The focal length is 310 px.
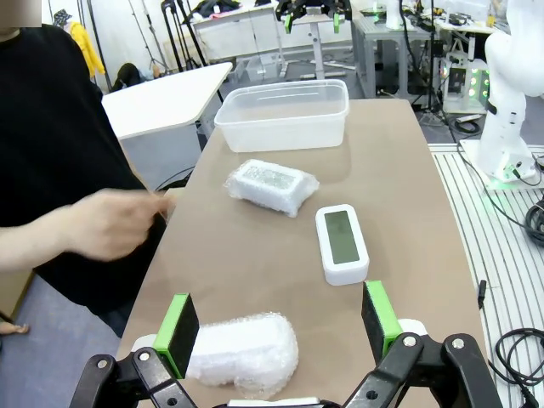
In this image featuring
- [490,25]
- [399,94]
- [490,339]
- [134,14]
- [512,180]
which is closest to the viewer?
[490,339]

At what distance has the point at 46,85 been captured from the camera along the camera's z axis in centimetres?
39.6

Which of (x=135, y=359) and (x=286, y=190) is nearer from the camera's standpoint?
(x=135, y=359)

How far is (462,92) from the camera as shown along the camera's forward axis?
2200mm

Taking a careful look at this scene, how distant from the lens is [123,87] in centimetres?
390.4

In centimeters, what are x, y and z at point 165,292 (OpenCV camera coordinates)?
(-19.9, 15.3, 52.6)

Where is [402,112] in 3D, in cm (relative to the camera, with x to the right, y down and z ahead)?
(36.9, -27.7, 80.8)

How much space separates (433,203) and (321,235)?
254 millimetres

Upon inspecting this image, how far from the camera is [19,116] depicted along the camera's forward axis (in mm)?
352

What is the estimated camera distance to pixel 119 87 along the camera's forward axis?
3916mm

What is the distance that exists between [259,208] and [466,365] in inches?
22.51

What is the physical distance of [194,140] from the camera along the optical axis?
2761mm

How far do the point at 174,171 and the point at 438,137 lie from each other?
2.142m

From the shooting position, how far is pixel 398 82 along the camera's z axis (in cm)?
249.8

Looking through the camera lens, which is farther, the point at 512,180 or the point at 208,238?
the point at 512,180

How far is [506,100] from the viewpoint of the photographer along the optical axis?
58.9 centimetres

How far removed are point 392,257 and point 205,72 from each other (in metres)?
1.245

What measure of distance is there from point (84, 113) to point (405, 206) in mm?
643

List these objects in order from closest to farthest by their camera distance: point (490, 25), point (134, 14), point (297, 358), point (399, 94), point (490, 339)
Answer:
point (297, 358)
point (490, 339)
point (490, 25)
point (399, 94)
point (134, 14)

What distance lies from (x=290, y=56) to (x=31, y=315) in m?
4.170

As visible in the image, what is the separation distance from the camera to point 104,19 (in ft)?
11.424

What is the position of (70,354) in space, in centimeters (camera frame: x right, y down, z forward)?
(-120.2, 86.2, 140.1)

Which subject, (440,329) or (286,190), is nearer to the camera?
(440,329)
